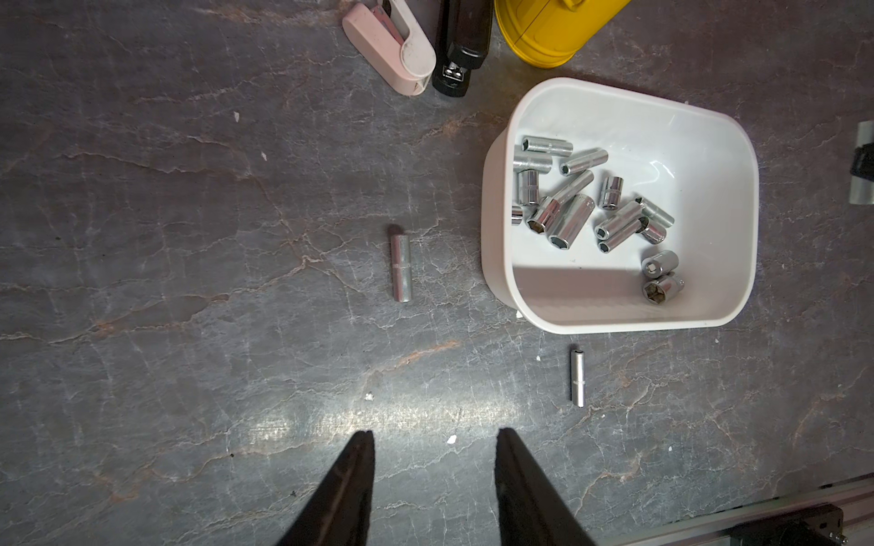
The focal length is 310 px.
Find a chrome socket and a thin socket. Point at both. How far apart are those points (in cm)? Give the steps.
Chrome socket: pixel (660, 264), depth ≈ 30.1 cm
Thin socket: pixel (590, 158), depth ≈ 28.4 cm
Difference across the image ≈ 12.1 cm
Depth difference = 30.1 - 28.4 = 1.7 cm
Distance = √(difference across the image² + depth difference²) = √(12.1² + 1.7²) = 12.2 cm
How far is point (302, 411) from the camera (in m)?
0.226
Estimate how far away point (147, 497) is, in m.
0.200
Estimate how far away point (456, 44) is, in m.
0.210
